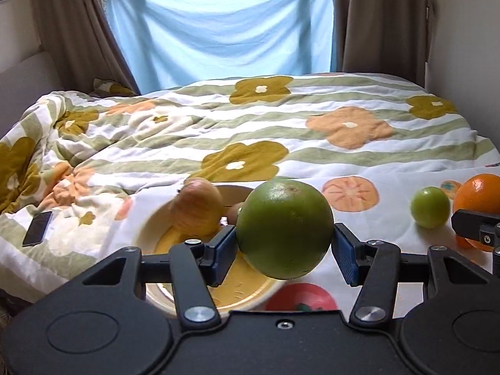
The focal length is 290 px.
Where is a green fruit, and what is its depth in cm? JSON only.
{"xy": [284, 224], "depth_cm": 12.5}
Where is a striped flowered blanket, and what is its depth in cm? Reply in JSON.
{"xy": [77, 154], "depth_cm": 86.3}
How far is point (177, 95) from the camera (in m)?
1.213
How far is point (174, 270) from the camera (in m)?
0.083
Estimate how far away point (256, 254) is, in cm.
12.9
